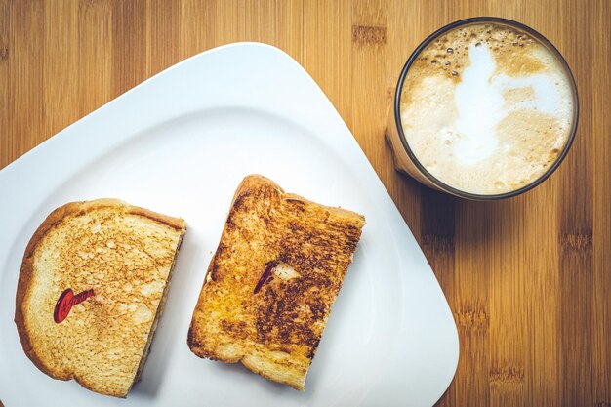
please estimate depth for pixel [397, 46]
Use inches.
13.5in
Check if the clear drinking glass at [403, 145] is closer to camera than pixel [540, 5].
yes
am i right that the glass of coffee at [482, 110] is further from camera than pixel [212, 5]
no
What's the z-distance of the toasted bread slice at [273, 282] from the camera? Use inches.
13.0in
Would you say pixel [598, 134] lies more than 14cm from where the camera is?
yes
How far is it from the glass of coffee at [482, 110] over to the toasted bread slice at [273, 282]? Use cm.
14.2cm
